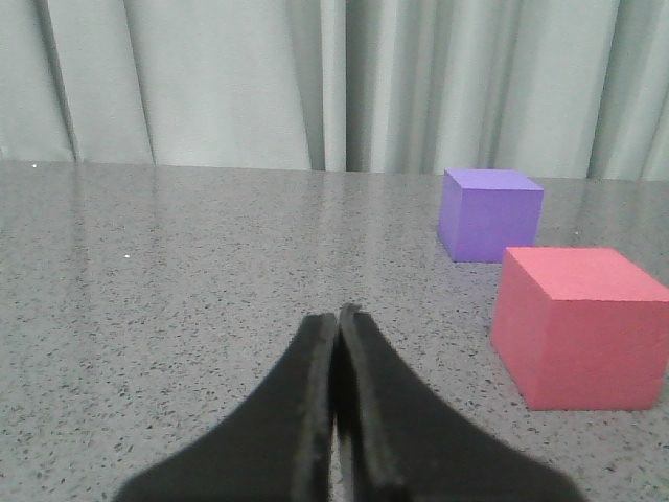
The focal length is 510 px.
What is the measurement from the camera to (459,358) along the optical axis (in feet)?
0.924

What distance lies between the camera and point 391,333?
30.3 cm

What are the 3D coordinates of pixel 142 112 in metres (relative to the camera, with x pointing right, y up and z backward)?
(-0.234, 0.142, -0.631)

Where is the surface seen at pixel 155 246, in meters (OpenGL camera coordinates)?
(-0.143, -0.013, -0.411)

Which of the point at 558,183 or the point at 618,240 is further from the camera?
the point at 558,183

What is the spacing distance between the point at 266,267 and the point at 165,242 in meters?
0.096

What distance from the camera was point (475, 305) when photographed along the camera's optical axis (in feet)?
1.106

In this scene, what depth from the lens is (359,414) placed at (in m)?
0.079

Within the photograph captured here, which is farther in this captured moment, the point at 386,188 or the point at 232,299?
the point at 386,188

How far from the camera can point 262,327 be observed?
0.303 meters

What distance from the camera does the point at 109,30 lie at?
58.7 cm

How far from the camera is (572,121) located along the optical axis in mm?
623

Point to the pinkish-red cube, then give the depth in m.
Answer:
(580,323), 0.228 m

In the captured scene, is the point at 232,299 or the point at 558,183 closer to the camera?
the point at 232,299

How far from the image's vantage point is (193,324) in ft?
0.999

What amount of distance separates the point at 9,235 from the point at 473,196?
36.9 cm

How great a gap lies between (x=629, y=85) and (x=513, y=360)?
487 mm

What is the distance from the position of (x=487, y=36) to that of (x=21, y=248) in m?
0.518
